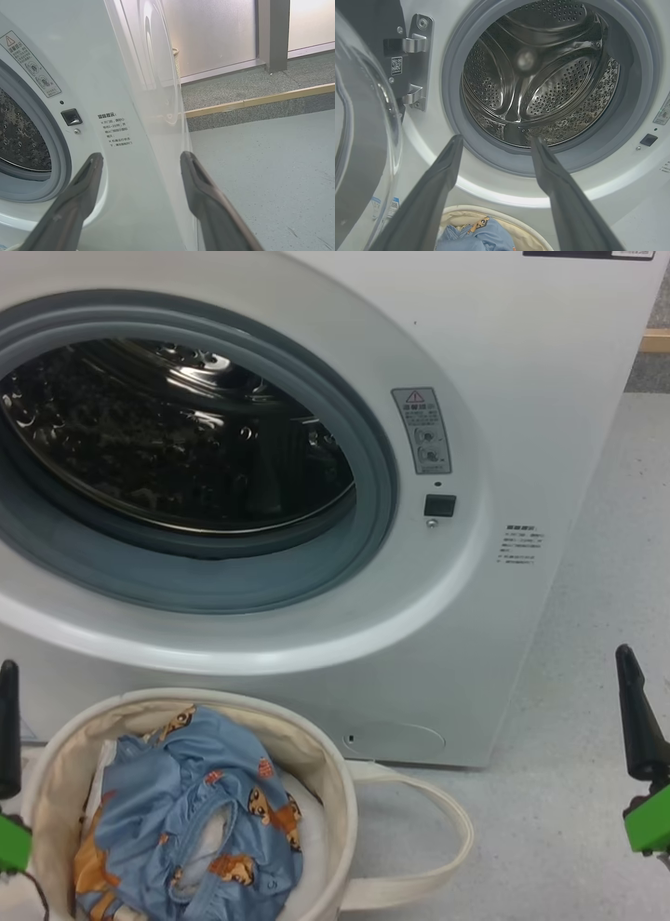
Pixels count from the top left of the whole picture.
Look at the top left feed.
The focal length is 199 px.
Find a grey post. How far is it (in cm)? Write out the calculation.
Pixel: (270, 26)
Edges: (258, 30), (288, 30)
Apparent size = 288 - 258 = 30 px
True size ≈ 13.6 cm
Distance = focal length × true size / apparent size = 199 × 13.6 / 30 = 90.2 cm
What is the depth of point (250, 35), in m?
1.068
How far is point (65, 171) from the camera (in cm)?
33.4
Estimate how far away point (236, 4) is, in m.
1.002
